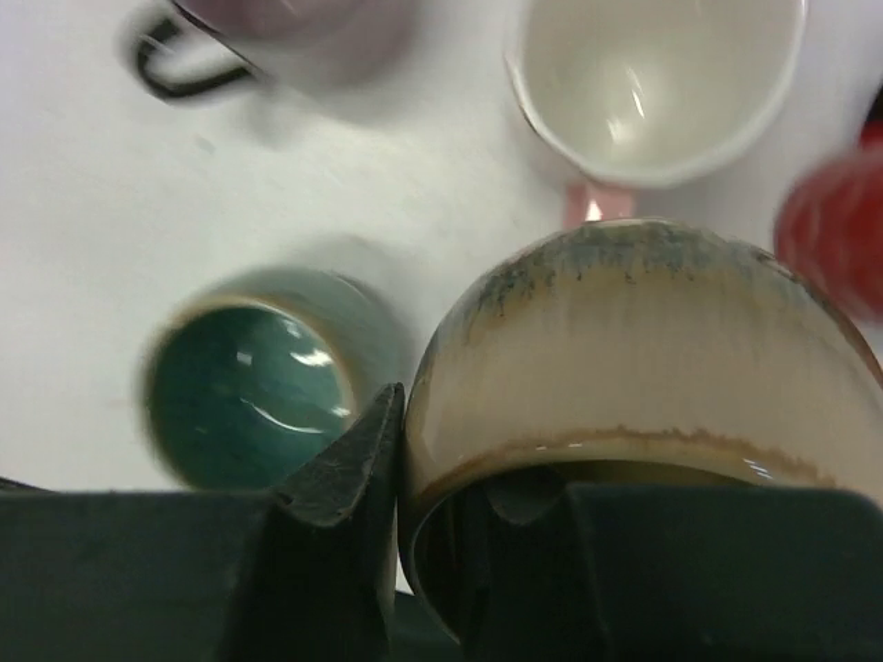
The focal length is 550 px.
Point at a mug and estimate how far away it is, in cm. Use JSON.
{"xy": [645, 350], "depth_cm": 7.7}
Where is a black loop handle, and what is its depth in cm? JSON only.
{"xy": [155, 40], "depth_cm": 20.0}
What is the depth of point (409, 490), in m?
0.096
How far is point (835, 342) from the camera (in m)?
0.084
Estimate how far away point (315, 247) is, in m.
0.284
